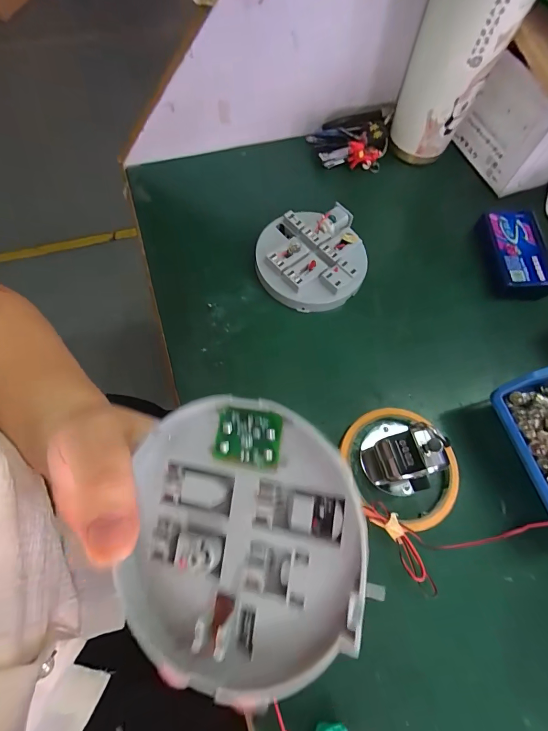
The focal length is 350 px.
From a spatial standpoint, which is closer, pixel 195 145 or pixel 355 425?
pixel 355 425

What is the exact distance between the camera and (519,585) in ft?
0.809

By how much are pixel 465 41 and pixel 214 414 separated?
37.4 cm

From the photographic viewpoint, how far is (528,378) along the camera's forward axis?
0.800 feet

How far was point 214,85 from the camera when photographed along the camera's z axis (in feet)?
1.095

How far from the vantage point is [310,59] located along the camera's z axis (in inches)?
13.58

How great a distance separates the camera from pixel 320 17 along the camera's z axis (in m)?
0.313

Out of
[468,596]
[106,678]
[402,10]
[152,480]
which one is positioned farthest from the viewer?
[402,10]

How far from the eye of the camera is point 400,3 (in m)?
0.323

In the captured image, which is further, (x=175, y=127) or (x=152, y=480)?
(x=175, y=127)

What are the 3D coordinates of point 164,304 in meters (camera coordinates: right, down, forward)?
(-0.099, -0.055, 0.317)

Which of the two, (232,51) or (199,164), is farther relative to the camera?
(199,164)

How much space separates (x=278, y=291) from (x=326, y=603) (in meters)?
0.243

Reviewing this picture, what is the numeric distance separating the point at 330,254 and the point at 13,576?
1.045 ft

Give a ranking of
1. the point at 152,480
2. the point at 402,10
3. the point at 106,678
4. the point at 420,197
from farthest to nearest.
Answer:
1. the point at 420,197
2. the point at 402,10
3. the point at 106,678
4. the point at 152,480

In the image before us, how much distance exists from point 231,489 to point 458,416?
8.71 inches

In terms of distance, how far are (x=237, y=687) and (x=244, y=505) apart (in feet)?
0.200

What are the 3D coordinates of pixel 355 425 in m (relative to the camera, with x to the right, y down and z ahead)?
(0.065, 0.048, 0.280)

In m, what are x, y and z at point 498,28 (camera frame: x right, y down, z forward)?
(0.181, -0.271, 0.282)

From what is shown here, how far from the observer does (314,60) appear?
34.8 cm

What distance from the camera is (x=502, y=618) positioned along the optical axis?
238 millimetres

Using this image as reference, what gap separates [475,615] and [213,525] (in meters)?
0.211

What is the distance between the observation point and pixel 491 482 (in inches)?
10.86
